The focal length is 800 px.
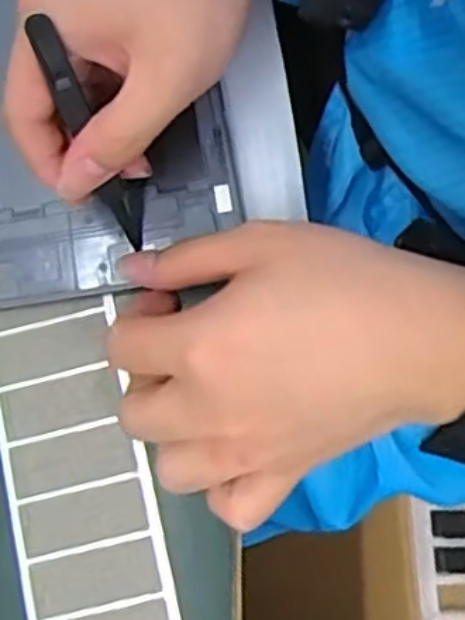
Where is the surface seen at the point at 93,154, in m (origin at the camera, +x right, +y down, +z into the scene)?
(-0.050, -0.056, 0.278)

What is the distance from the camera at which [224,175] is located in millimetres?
339

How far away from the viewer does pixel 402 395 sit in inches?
11.13

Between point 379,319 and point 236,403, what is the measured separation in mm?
55

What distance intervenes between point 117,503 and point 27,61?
0.175m

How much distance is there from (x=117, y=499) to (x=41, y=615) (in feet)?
0.166

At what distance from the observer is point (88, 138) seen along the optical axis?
0.910 ft

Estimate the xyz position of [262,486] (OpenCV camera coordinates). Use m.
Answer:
(0.010, 0.060, 0.304)

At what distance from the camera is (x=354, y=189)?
42.6cm

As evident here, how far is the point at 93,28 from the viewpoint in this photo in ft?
0.841

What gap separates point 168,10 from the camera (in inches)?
10.38

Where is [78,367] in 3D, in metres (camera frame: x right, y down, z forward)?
(-0.064, 0.022, 0.334)

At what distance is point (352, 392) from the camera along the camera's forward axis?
0.916 ft

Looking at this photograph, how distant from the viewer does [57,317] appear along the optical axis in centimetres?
33.4

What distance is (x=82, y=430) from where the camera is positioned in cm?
33.4
